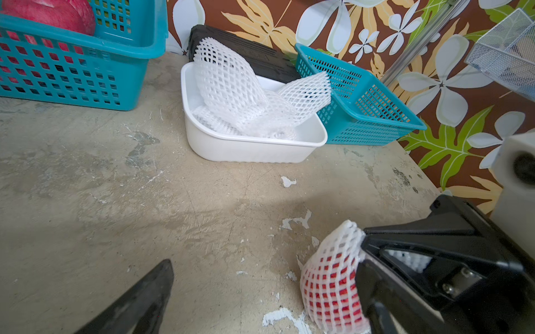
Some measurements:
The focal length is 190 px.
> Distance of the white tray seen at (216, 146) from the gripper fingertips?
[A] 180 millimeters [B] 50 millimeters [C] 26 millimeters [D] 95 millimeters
[A]
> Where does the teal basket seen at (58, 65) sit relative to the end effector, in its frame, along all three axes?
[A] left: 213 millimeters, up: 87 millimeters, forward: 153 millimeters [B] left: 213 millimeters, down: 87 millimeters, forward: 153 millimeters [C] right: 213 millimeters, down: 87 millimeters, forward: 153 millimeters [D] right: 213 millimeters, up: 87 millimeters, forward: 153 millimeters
[A]
